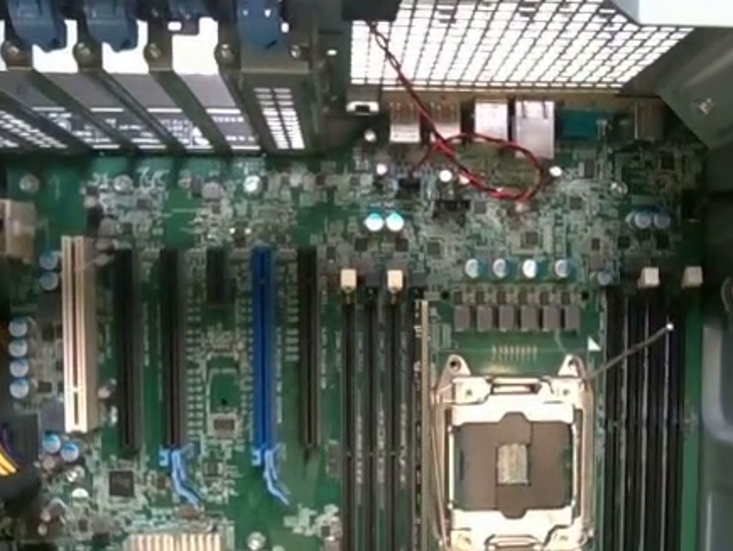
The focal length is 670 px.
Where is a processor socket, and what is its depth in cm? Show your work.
Pixel: (514, 445)
Opposite edges: (435, 460), (591, 463)
Size in pixels = sqrt((591 - 435)^2 + (463 - 460)^2) = 156 px
True size ≈ 7.5 cm
Distance = focal length * true size / size in pixels = 670 * 7.5 / 156 = 32.2 cm
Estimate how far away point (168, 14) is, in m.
0.189
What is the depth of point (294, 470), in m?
0.311
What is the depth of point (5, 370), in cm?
30.4
